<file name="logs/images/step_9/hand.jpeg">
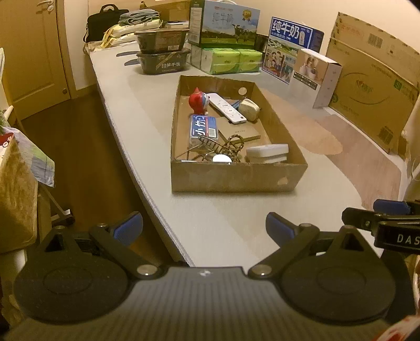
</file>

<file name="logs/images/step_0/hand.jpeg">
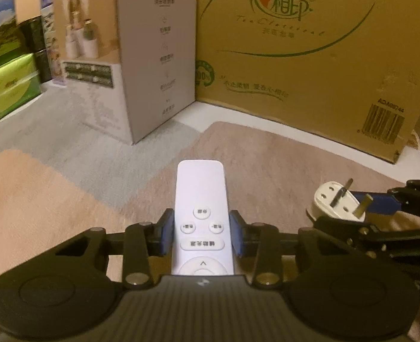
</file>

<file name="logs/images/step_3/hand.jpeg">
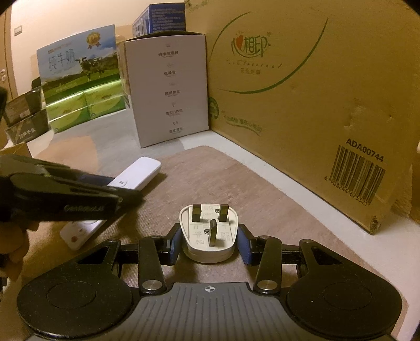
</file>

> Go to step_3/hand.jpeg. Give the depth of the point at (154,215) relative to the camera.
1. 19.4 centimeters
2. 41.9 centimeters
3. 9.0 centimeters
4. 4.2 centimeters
1
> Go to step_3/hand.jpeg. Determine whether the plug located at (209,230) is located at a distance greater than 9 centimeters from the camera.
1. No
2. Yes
2
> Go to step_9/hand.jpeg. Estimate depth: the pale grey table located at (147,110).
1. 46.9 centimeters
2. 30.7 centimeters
1
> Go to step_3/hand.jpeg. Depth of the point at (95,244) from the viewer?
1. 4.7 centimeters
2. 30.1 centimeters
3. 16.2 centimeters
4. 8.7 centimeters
3
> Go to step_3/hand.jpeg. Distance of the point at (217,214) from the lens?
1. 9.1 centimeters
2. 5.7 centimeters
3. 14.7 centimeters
3
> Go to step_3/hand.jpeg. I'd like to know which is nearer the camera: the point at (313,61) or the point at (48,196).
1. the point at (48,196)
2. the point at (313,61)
1
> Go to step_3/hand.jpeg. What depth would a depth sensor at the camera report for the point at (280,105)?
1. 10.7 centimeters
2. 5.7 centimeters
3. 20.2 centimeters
3
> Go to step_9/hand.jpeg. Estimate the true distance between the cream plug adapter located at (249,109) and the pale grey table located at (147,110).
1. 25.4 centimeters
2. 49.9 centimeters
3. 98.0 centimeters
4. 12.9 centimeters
1
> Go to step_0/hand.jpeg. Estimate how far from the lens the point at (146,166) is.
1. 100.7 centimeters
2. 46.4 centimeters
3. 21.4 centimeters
3
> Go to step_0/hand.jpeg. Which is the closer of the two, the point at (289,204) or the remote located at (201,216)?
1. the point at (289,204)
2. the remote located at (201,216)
2
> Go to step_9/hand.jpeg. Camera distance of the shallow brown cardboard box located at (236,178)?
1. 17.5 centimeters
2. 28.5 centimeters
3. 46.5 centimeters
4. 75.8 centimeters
2
